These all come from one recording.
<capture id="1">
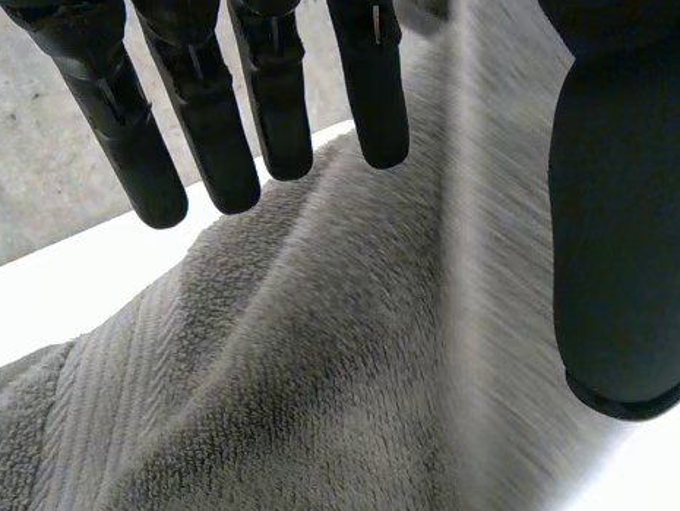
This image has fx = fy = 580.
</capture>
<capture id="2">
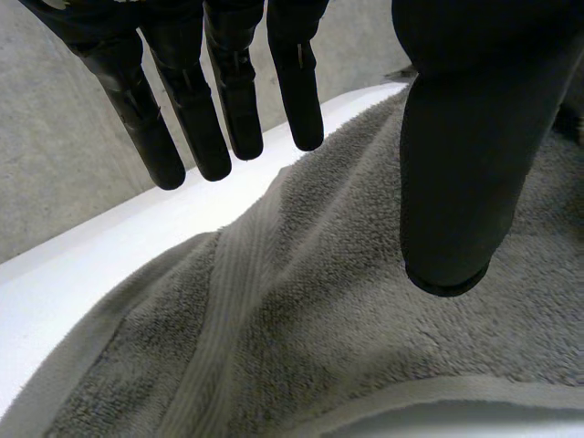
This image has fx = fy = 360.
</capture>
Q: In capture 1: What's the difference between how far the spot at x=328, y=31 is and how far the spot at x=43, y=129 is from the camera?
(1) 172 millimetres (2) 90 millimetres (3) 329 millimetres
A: (3)
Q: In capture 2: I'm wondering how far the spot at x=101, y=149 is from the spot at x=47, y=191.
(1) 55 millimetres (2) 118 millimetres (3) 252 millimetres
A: (2)
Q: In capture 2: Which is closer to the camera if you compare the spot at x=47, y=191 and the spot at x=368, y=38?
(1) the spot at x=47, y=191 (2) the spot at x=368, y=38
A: (1)
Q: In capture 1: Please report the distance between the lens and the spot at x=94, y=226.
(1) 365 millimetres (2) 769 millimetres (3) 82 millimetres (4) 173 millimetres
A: (2)
